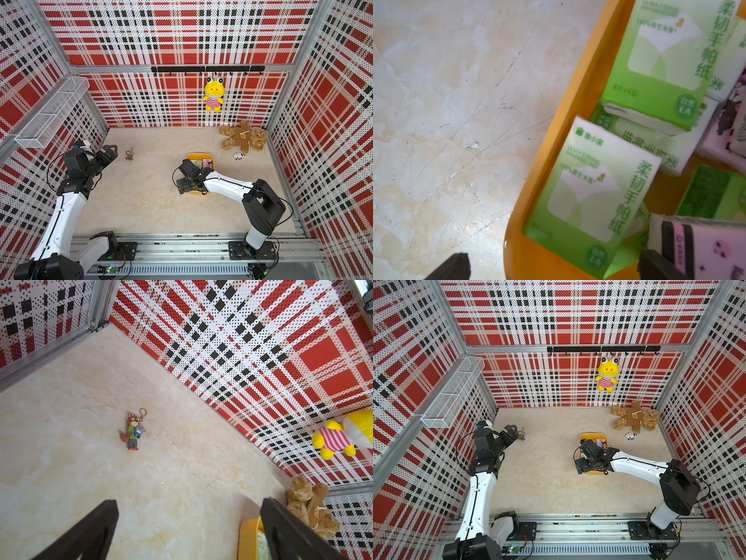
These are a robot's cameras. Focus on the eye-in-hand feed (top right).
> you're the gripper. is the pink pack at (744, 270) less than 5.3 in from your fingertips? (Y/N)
Y
